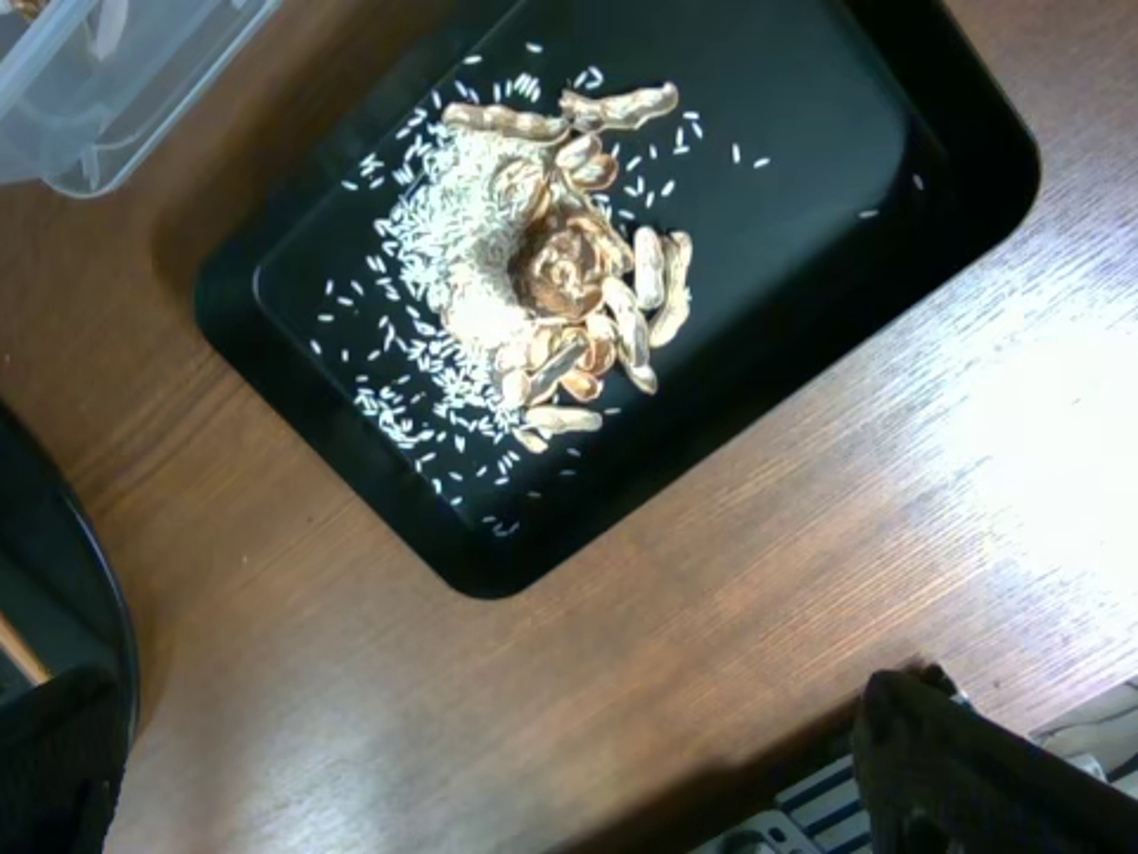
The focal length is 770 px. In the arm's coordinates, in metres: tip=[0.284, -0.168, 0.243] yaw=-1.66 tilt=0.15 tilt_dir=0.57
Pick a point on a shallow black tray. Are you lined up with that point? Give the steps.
Shallow black tray: pixel (849, 91)
Going straight down, the gripper lands at: (541, 331)
Error right in the image: about 0.113 m
Error up in the image: about 0.093 m
Image right, in the arm's axes = (cos(yaw), sin(yaw)) = (cos(-1.66), sin(-1.66)) = (-0.089, -0.996)
Image up, in the arm's axes = (-sin(yaw), cos(yaw)) = (0.996, -0.089)
Move = error right * image right + error up * image up = 0.113 * (-0.089, -0.996) + 0.093 * (0.996, -0.089) = (0.083, -0.121) m
Target = tip + move = (0.284, -0.168) + (0.083, -0.121) = (0.367, -0.289) m
Distance to move = sqrt(0.083^2 + (-0.121)^2) = 0.147 m
Lined up (within 0.02 m)? 0.147 >= 0.02, so no
